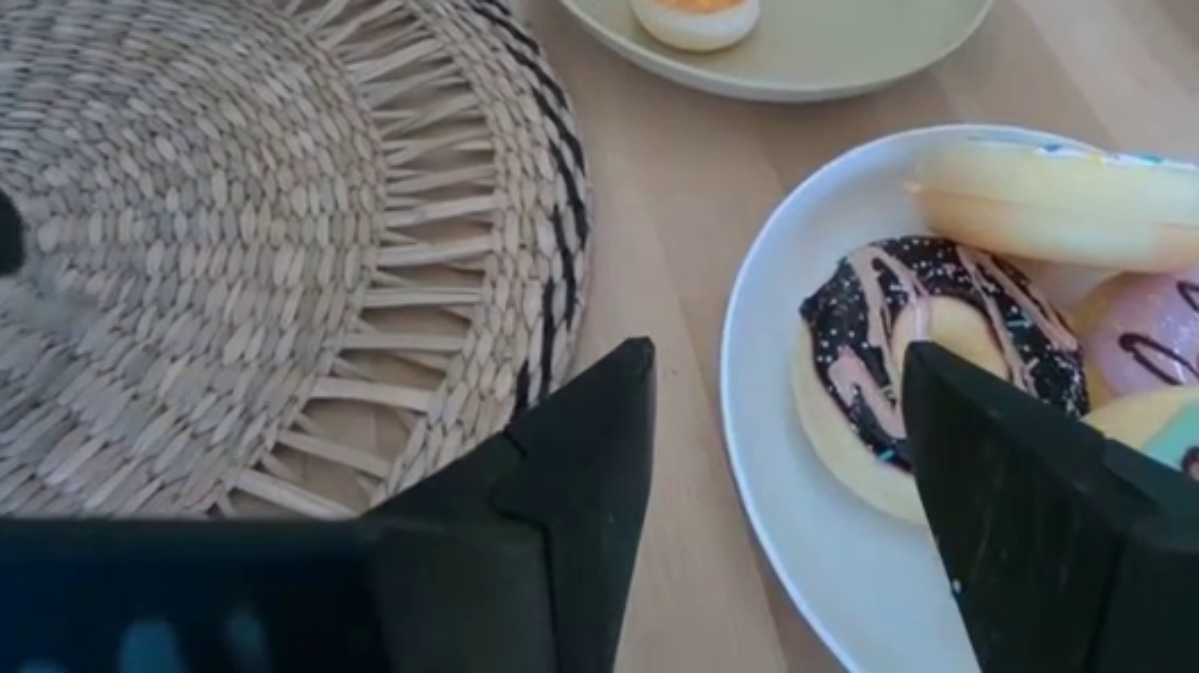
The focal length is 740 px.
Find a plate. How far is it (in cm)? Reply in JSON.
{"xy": [857, 563], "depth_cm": 18.9}
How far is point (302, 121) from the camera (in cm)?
24.8
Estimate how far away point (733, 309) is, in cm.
20.8
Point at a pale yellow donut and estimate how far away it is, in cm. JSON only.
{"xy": [1055, 202], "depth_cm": 18.8}
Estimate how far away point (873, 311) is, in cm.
20.2
